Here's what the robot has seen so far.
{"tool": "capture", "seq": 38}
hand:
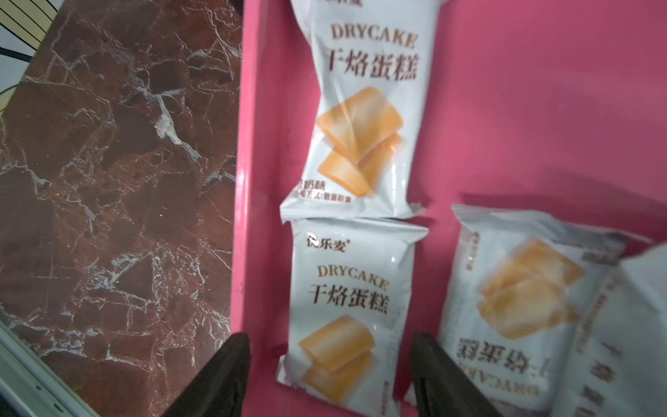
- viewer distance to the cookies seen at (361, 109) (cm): 8.5
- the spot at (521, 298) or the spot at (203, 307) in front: spot at (521, 298)
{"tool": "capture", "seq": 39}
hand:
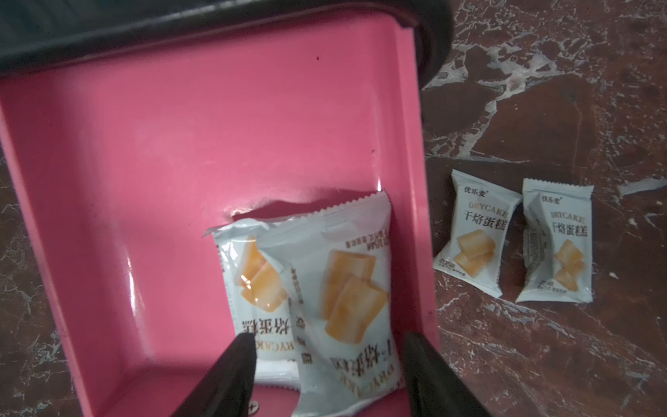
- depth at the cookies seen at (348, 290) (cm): 10.4
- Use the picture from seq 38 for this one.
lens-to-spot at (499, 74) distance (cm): 9.0
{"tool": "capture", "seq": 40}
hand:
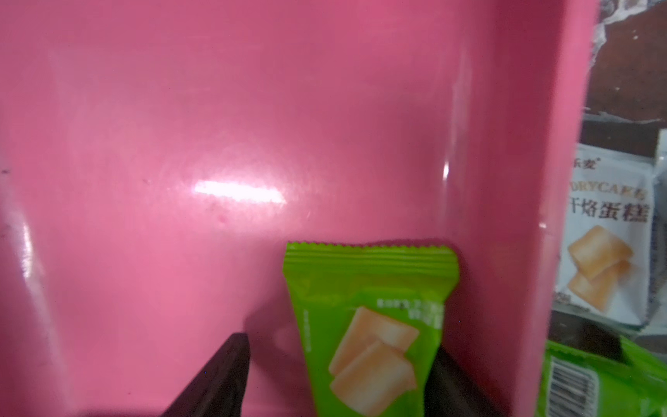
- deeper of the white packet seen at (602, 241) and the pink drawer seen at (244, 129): white packet
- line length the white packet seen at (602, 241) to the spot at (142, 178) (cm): 18.2
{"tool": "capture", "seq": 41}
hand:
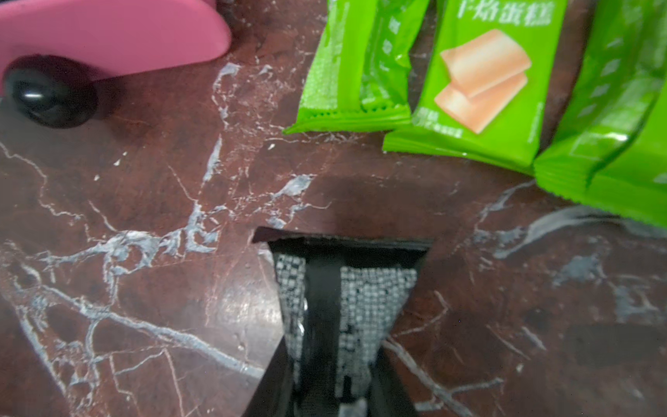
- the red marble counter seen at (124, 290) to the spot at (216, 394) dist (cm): 6.9
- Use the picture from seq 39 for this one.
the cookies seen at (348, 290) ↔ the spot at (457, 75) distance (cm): 22.1
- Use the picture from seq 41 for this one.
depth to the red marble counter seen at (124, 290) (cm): 13.5
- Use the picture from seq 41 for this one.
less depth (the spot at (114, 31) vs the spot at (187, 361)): spot at (114, 31)
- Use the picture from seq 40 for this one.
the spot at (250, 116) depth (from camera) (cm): 7.9
